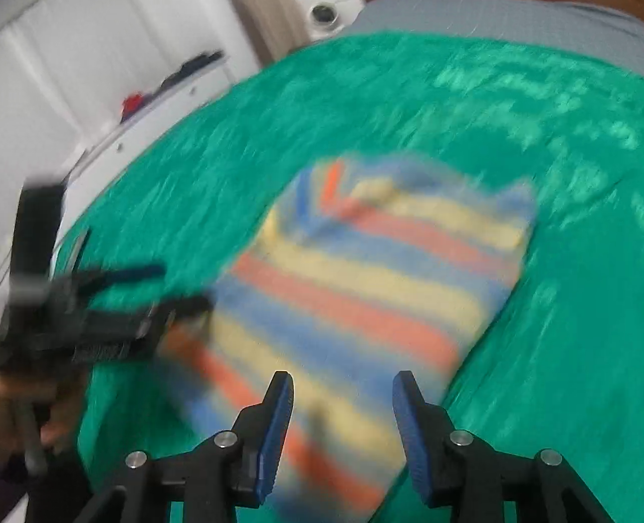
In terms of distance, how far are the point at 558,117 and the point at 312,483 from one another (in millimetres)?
421

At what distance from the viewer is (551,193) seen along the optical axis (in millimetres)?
187

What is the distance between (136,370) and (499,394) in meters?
0.256

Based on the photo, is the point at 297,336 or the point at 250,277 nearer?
the point at 297,336

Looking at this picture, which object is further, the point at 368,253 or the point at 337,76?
the point at 337,76

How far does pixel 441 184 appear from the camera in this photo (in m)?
0.226

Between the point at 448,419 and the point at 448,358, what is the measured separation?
6.3 cm

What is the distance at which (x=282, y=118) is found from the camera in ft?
1.423

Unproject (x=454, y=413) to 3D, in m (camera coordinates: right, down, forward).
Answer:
(0.062, 0.070, 0.123)

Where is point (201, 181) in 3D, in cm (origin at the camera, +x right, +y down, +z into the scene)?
(-16.0, -10.9, 38.1)

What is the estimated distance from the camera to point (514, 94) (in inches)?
12.23

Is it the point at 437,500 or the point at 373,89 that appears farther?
the point at 373,89

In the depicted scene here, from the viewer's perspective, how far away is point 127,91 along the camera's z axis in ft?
5.979

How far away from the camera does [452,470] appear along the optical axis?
0.192ft

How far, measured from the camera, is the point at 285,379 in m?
0.109

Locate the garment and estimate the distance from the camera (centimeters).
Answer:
(371,282), 18.2 centimeters

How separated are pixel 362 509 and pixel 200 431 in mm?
104

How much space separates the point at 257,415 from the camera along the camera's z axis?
0.289 ft
